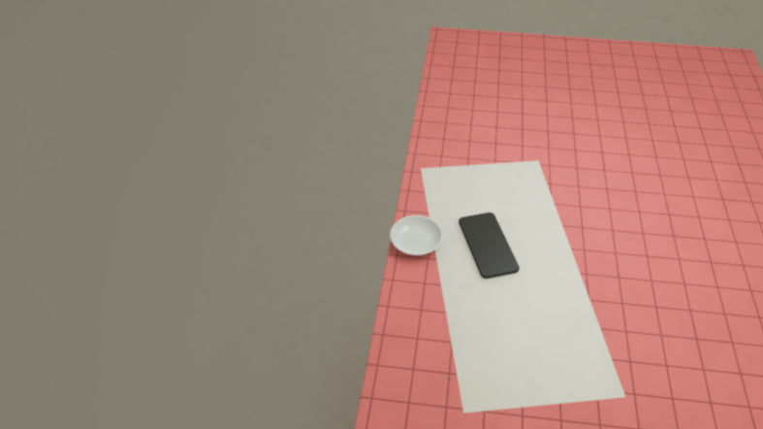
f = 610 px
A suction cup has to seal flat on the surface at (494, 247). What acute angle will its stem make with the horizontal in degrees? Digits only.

90

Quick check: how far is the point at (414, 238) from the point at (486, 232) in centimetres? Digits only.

13.2

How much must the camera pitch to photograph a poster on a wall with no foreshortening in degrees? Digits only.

46

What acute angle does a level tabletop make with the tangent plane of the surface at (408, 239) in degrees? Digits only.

0

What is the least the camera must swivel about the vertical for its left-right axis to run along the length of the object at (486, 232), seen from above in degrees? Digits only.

78

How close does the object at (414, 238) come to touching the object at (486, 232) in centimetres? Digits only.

4.1

